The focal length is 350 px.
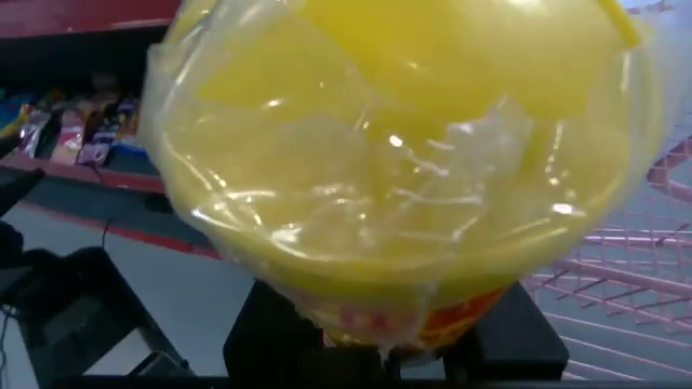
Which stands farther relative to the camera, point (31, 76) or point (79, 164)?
point (31, 76)

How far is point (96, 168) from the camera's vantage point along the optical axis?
2.928 ft

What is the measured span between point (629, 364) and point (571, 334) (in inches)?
4.82

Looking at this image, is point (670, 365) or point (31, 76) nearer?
point (670, 365)

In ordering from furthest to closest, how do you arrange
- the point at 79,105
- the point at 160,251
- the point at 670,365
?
the point at 160,251, the point at 79,105, the point at 670,365

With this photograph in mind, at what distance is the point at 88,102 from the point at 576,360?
147.8cm

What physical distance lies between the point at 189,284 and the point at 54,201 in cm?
82.6

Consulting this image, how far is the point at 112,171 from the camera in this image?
871 millimetres

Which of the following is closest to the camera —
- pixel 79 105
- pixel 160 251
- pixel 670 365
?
pixel 670 365

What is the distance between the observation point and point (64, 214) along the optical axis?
4.833 ft

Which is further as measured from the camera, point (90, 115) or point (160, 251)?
point (160, 251)

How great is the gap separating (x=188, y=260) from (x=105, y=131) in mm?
531

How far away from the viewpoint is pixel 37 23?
1.298 ft

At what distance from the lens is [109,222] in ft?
4.48

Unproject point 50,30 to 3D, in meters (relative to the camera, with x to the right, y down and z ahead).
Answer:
(-0.328, -0.183, 0.394)

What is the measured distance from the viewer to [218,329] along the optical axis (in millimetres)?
1124

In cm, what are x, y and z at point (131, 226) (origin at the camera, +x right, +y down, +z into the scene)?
(-79.5, 12.1, 132.0)

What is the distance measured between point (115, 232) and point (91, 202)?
0.19 metres

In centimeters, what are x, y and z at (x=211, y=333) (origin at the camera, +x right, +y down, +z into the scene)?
(-42.2, 44.5, 112.6)

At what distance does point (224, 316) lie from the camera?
1.14m

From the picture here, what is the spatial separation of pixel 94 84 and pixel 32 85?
306 millimetres

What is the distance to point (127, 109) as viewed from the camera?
0.96 meters

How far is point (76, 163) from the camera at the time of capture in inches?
36.37
